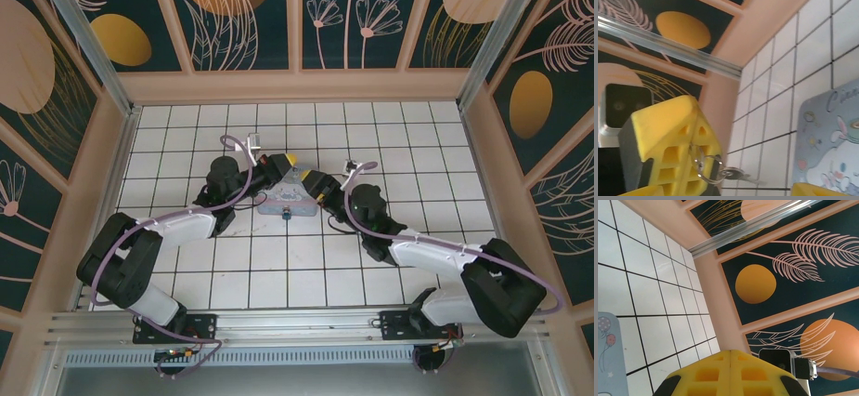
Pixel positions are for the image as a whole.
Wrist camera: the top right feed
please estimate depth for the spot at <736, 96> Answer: Approx. 30.8 inches
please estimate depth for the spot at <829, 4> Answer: Approx. 17.4 inches
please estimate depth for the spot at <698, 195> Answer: Approx. 5.5 inches
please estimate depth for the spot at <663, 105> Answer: Approx. 5.1 inches
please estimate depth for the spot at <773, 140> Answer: Approx. 18.5 inches
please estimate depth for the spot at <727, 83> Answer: Approx. 34.1 inches
